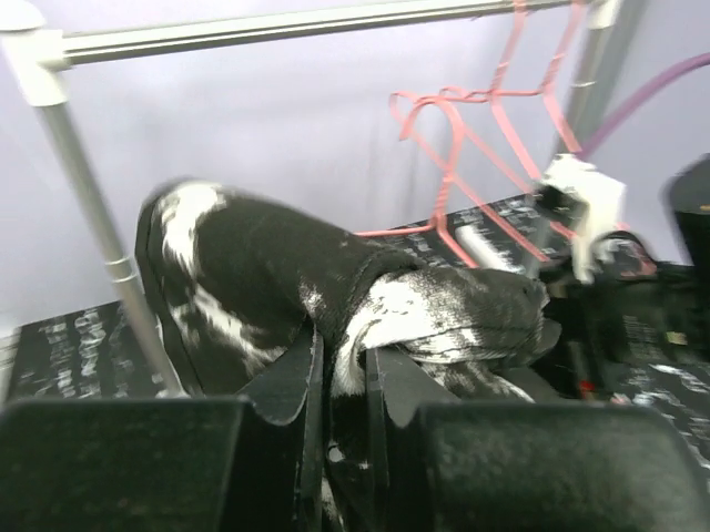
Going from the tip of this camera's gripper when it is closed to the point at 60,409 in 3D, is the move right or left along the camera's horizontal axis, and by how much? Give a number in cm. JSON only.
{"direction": "left", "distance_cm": 2.1}

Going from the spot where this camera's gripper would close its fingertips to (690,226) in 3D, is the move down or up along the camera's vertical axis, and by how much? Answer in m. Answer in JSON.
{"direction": "up", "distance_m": 0.040}

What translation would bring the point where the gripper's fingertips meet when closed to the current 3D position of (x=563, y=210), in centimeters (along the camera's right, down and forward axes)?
(13.6, -5.8, 13.0)

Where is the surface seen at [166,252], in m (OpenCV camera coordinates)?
(-0.064, -0.006, 0.146)

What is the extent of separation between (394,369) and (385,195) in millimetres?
755

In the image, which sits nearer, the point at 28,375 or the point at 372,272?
the point at 372,272

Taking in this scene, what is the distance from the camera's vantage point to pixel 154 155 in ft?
2.040

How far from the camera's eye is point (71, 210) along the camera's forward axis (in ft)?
2.053

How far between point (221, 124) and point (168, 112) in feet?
0.239

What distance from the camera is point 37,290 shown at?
0.688 m

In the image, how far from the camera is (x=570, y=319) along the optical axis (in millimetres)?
284

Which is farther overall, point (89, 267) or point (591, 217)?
point (89, 267)

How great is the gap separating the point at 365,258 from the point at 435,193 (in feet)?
2.579

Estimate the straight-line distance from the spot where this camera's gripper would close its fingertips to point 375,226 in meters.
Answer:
0.734

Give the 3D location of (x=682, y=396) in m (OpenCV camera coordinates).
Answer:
(0.465, 0.180, 0.609)

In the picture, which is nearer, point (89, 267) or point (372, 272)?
point (372, 272)

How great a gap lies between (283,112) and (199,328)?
1.852ft

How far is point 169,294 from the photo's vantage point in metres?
0.153

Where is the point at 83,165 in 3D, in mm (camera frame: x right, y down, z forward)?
(-217, -83, 341)

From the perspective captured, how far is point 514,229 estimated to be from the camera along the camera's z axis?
34.98 inches

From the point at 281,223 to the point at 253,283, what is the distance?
0.020 m

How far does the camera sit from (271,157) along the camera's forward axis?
0.692 meters

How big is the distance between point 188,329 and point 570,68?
884 mm

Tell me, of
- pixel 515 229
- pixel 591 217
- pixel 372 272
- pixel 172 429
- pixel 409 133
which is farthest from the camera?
pixel 515 229

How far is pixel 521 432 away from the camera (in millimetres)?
34

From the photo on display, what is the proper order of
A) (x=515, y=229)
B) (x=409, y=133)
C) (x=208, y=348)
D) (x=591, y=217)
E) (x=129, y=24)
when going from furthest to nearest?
(x=515, y=229), (x=409, y=133), (x=129, y=24), (x=591, y=217), (x=208, y=348)

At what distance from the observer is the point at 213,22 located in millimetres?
327
